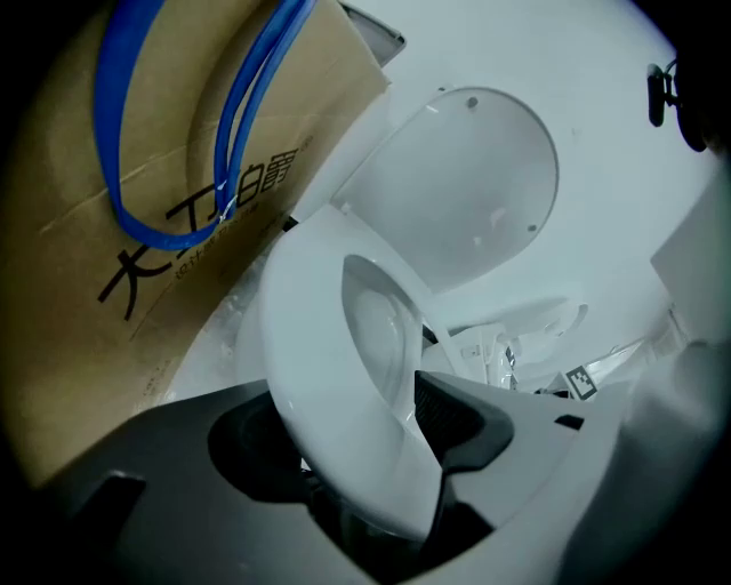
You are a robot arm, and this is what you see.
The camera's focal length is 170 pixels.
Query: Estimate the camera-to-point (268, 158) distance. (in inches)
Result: 7.8
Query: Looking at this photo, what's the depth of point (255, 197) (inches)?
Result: 9.8
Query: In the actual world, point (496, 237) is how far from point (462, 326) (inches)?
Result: 33.1
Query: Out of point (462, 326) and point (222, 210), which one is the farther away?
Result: point (462, 326)
